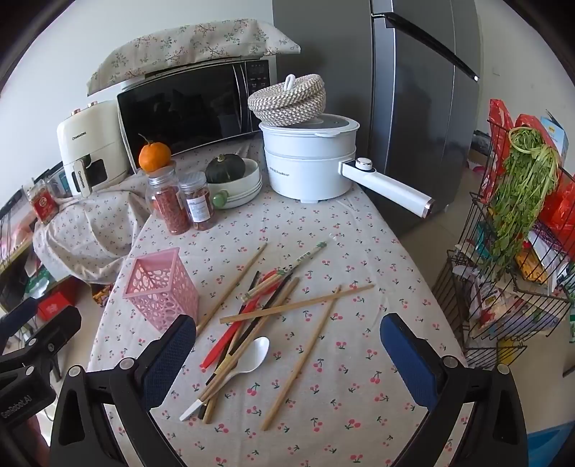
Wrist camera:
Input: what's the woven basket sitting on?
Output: the big white lidded pot
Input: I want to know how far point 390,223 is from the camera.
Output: Approximately 743 millimetres.
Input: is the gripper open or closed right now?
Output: it's open, with a wide gap between the black fingers.
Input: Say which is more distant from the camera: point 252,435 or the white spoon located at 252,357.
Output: The white spoon located at 252,357.
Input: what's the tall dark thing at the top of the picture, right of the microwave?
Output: a fridge
